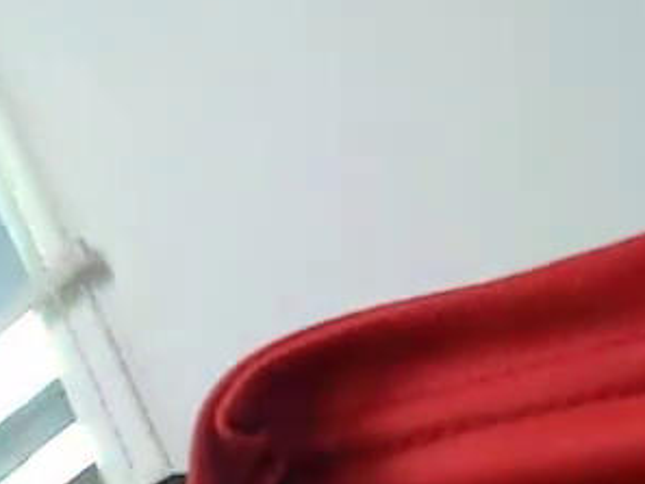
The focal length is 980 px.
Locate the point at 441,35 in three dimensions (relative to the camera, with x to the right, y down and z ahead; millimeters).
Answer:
(72, -124, 616)

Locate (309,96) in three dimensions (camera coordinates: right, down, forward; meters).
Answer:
(-0.009, -0.094, 0.652)

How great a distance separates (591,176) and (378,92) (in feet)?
0.481

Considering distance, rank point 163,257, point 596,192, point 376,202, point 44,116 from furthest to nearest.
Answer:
point 44,116 > point 163,257 > point 376,202 > point 596,192

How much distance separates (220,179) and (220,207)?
0.020 meters

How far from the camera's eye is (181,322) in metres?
0.668

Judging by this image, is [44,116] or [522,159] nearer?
[522,159]

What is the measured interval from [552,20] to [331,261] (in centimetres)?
19.0

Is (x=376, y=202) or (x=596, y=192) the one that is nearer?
(x=596, y=192)

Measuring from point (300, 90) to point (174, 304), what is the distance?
0.168 m

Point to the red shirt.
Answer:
(598, 463)

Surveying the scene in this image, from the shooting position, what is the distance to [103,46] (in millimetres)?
743

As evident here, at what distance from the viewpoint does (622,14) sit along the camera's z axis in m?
0.565

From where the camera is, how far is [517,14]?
595 millimetres

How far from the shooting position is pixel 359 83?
2.088 ft

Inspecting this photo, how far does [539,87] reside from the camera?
579 mm

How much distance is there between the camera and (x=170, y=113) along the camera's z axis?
70.4 centimetres

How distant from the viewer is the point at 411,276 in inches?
23.38
